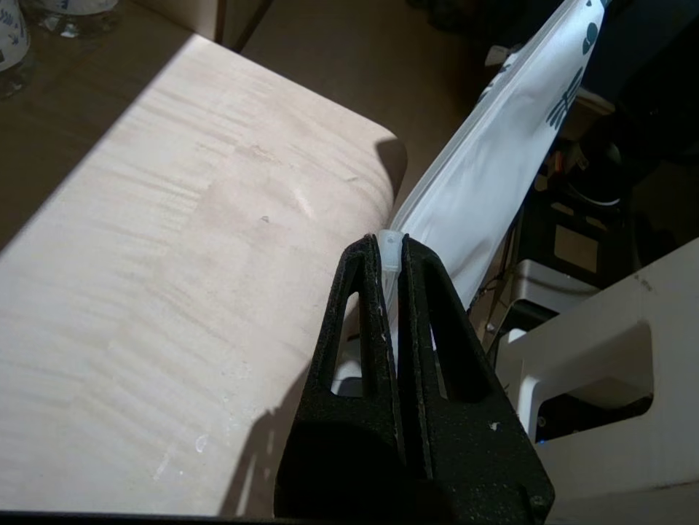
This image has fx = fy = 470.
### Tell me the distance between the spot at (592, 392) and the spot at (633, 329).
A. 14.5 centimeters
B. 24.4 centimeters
A.

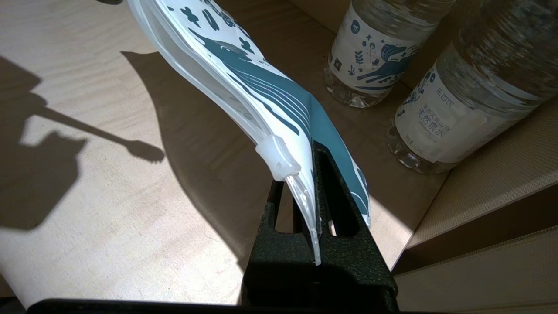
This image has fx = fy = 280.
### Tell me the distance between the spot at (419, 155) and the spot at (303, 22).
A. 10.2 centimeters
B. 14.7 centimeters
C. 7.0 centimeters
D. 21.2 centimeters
D.

